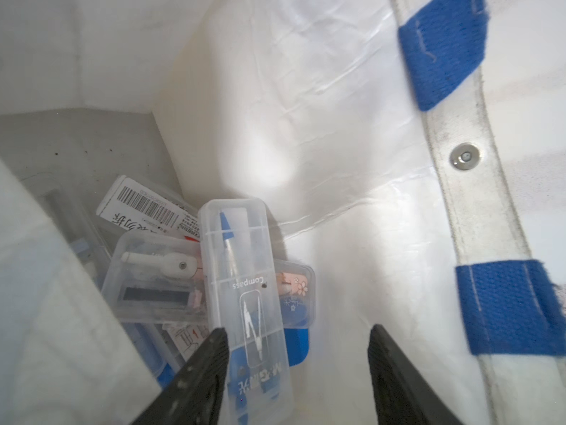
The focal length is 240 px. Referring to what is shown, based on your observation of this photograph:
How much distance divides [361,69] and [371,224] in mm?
81

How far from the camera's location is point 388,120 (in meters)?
0.11

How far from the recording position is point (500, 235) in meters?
0.11

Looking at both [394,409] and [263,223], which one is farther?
[263,223]

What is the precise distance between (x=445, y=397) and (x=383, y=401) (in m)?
0.07

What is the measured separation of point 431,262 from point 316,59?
0.11 metres

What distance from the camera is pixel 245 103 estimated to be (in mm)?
144

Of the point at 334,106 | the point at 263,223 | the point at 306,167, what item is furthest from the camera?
the point at 263,223

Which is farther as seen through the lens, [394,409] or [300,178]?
[300,178]

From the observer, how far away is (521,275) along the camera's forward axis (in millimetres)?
103

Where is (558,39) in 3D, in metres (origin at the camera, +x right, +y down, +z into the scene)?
(0.275, -0.161, 0.223)

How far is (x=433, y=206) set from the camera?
0.401 ft

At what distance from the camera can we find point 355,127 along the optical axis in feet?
0.39

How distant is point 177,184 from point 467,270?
21.2cm

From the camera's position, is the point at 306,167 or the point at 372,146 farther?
the point at 306,167

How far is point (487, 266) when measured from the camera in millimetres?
110

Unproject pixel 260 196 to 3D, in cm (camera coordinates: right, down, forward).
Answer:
(-1.5, -1.1, 17.0)

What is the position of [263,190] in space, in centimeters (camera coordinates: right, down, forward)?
(-1.3, -1.5, 16.7)

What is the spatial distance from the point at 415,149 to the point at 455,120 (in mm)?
19

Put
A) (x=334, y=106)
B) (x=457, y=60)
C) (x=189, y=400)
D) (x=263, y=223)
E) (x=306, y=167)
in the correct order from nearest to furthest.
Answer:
1. (x=189, y=400)
2. (x=457, y=60)
3. (x=334, y=106)
4. (x=306, y=167)
5. (x=263, y=223)

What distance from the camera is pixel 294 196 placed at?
0.534 ft

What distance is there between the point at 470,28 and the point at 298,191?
10.7 centimetres

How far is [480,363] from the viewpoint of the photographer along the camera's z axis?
111mm
